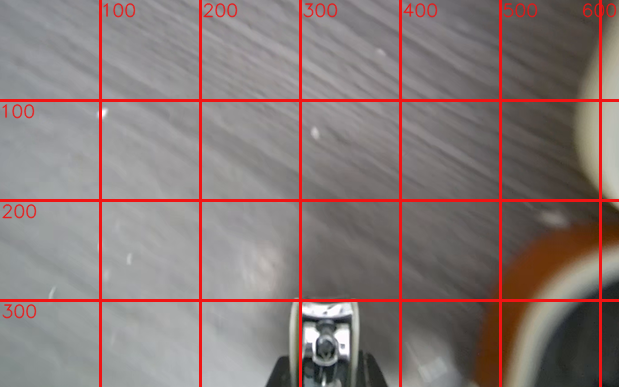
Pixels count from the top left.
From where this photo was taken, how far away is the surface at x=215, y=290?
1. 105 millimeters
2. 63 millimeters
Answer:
1
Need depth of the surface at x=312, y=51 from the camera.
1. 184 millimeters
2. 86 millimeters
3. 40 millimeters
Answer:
2
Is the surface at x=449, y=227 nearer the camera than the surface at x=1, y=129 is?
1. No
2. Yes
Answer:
2
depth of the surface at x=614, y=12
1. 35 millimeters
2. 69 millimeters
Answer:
2
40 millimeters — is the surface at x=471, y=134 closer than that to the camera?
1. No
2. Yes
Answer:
1
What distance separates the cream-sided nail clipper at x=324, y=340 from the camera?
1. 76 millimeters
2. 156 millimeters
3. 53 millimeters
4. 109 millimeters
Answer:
1
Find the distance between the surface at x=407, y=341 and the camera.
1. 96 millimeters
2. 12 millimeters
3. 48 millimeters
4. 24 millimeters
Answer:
1
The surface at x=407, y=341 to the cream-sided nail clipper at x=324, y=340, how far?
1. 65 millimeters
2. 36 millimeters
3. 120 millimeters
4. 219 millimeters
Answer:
2
